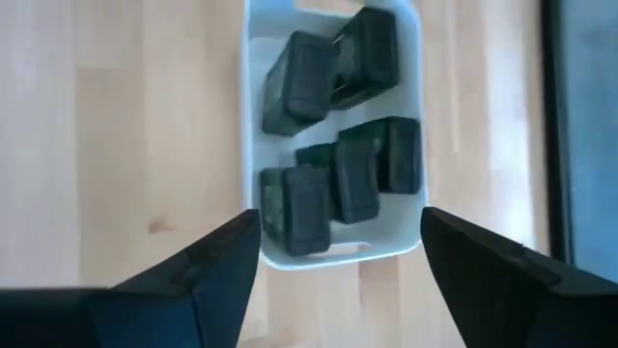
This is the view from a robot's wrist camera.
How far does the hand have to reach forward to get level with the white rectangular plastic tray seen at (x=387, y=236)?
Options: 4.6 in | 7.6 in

4.6 in

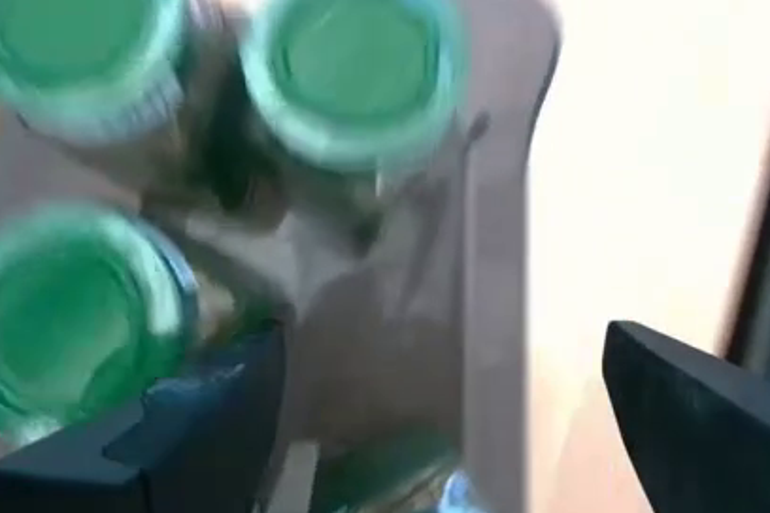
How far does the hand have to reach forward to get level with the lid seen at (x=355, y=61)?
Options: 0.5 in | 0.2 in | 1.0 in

1.0 in

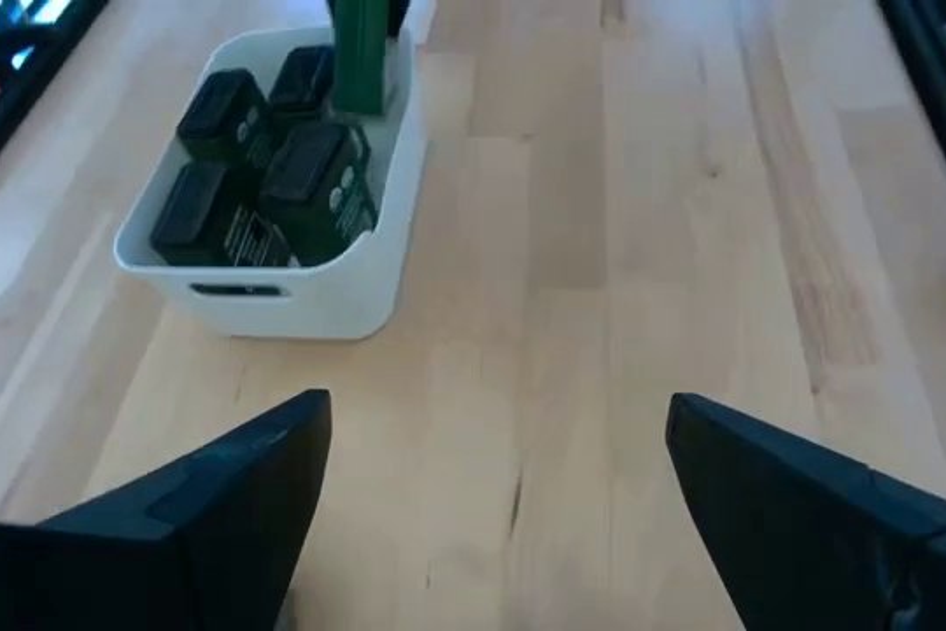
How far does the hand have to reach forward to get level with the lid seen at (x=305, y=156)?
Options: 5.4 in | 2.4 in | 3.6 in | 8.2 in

8.2 in

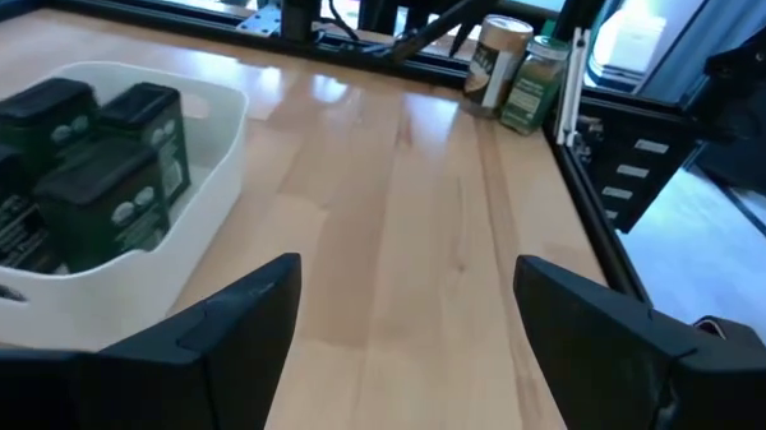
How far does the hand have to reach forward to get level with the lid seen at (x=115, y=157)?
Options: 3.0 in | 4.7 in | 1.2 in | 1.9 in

4.7 in

